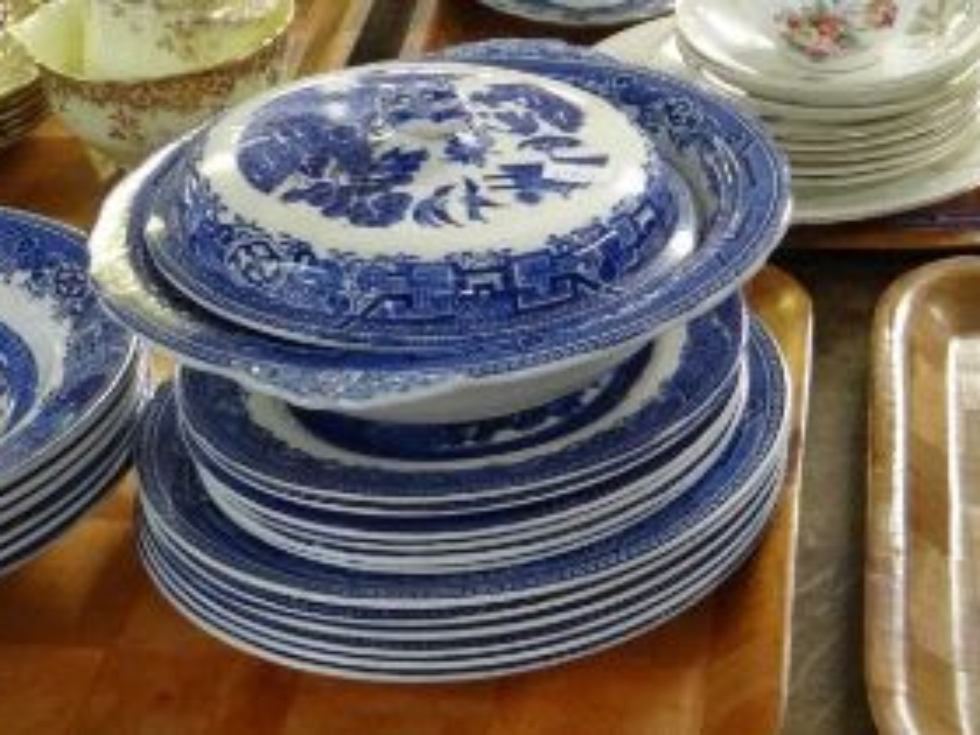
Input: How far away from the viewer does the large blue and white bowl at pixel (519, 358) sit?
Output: 88.6 cm.
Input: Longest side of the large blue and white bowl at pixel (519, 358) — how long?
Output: 23.1 cm.
